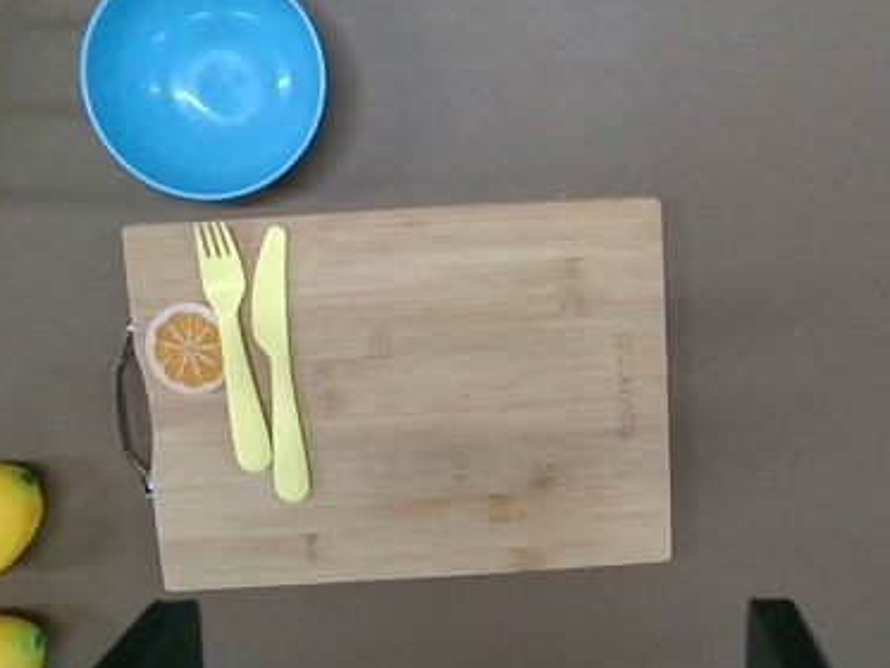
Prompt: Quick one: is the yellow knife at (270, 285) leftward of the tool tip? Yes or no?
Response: yes

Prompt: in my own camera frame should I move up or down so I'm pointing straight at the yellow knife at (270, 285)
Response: up

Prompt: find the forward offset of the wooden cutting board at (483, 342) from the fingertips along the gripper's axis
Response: 410 millimetres

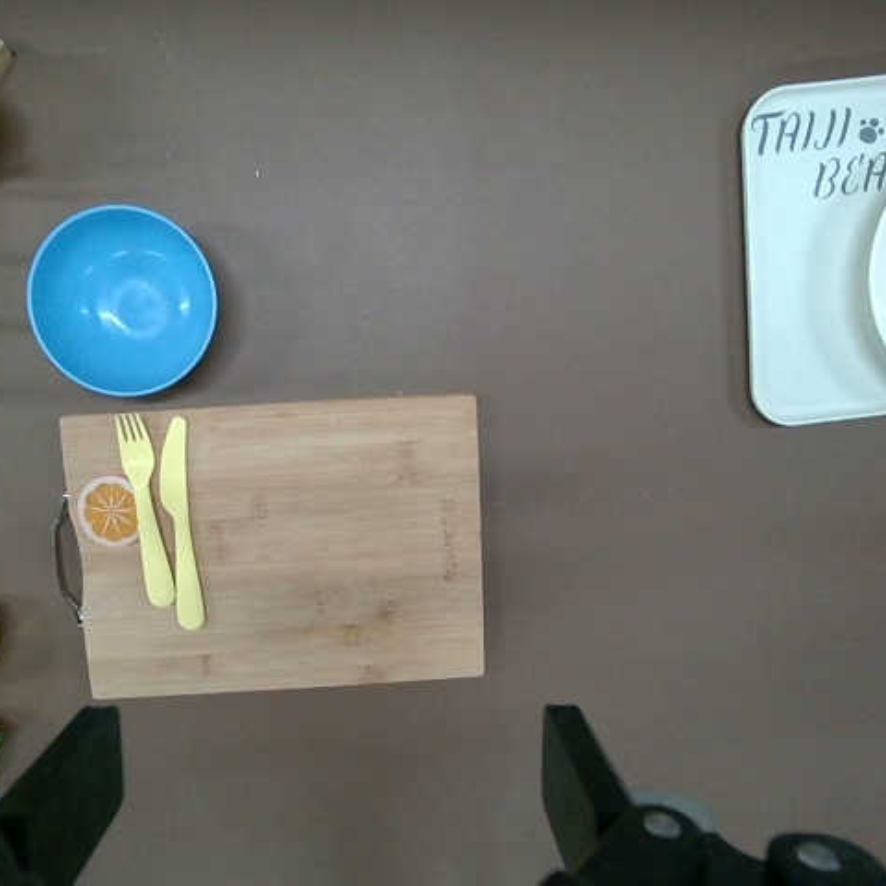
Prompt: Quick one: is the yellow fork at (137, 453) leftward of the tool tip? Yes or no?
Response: yes

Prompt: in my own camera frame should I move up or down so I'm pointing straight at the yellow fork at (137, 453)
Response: up

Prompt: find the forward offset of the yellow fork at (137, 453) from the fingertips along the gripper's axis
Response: 399 millimetres

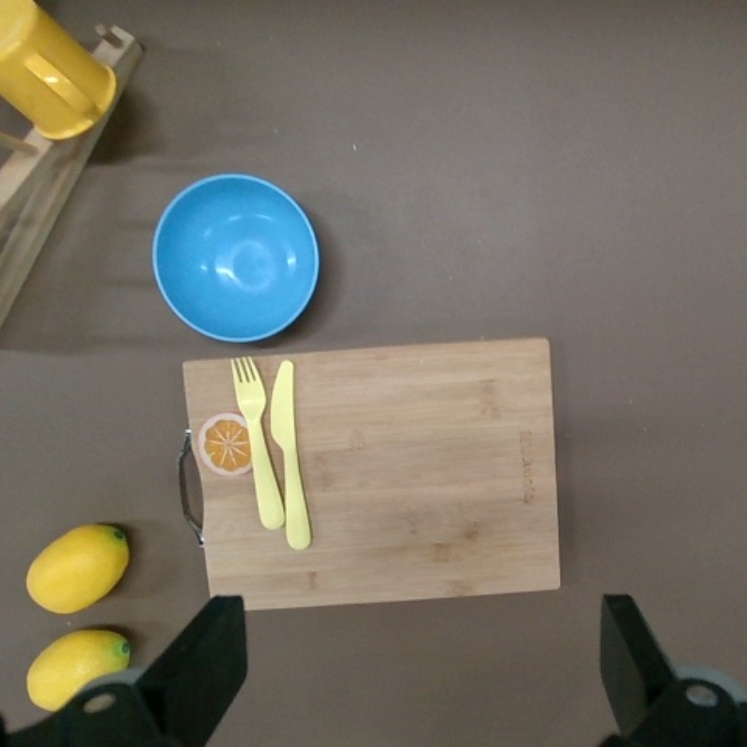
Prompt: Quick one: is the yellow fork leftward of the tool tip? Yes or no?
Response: yes

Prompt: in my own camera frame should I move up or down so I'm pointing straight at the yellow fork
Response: up

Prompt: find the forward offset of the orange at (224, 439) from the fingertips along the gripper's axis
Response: 376 millimetres

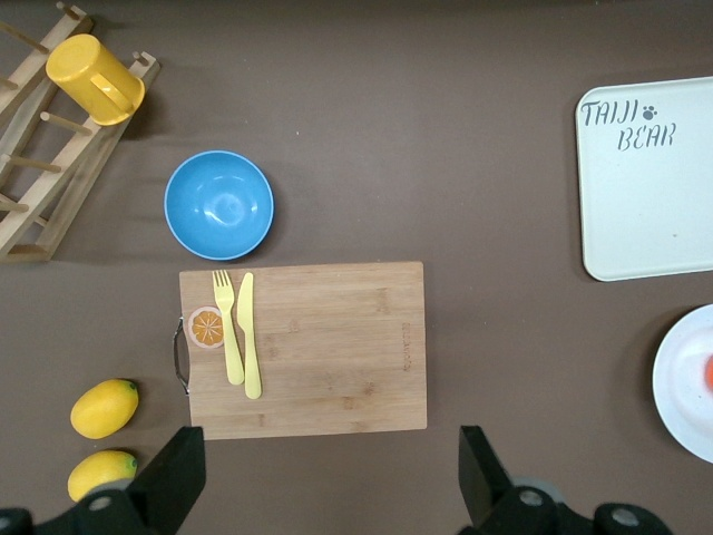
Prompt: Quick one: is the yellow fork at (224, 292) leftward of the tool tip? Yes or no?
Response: yes

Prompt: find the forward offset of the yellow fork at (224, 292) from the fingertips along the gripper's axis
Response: 414 millimetres

